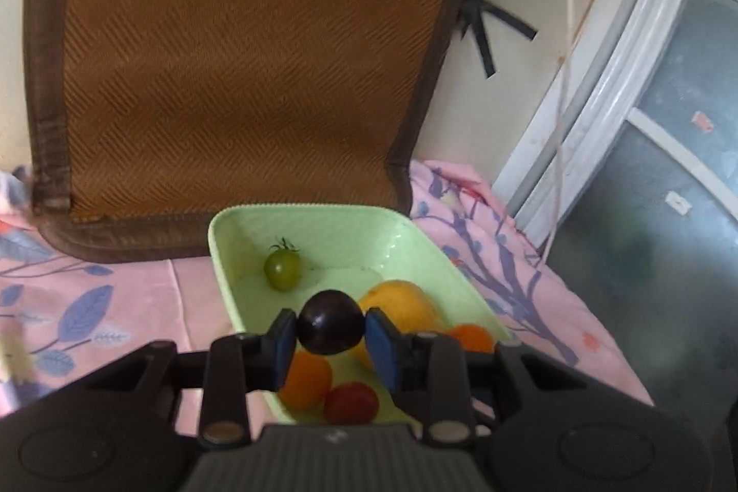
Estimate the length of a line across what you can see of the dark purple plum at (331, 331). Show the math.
Physical span ~ 2.6 cm
Edge pixels: (317, 292), (340, 353)
Span in pixels = sqrt((340 - 317)**2 + (353 - 292)**2) = 65 px
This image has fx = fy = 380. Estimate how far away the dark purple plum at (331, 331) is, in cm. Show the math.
Depth = focal length * physical span / span in pixels = 380 * 2.6 / 65 = 15.2 cm
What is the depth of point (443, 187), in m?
0.46
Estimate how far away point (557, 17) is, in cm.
41.2
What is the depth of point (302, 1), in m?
0.27
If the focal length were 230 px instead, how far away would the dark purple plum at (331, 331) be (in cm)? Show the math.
Depth = focal length * physical span / span in pixels = 230 * 2.6 / 65 = 9.2 cm
